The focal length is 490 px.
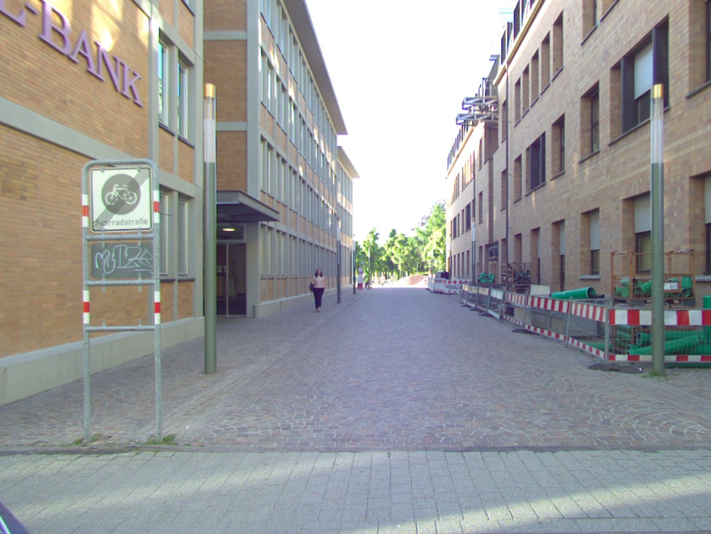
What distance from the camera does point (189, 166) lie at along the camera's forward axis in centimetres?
1229

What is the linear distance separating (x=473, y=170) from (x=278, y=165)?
20.9 metres

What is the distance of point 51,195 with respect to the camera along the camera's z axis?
24.5 ft

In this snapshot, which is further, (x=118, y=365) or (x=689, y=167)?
(x=689, y=167)

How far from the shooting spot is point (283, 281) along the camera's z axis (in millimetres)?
22366

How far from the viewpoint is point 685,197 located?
9.99m

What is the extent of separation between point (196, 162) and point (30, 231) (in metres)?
5.92

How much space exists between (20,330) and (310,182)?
23652 millimetres

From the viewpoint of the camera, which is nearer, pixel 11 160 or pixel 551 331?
pixel 11 160

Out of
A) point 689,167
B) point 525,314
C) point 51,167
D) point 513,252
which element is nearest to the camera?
point 51,167

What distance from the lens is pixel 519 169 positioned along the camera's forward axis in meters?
24.9

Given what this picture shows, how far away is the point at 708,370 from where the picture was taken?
7.65 m

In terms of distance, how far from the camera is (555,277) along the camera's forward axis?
61.6ft

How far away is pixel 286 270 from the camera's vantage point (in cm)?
2282

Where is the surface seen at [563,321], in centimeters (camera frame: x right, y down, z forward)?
(507, 128, 1167)

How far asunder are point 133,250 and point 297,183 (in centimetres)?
1614

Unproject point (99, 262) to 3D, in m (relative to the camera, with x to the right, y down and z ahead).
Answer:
(-4.29, -0.07, 8.59)

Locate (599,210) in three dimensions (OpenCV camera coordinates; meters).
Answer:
(7.71, -1.72, 15.09)

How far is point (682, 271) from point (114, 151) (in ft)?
34.1

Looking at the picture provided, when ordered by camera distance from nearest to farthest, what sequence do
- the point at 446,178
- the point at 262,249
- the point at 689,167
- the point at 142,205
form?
the point at 142,205, the point at 689,167, the point at 262,249, the point at 446,178

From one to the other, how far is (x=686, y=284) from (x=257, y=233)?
13.4m

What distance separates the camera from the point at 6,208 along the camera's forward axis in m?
6.61

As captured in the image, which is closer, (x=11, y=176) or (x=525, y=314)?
(x=11, y=176)
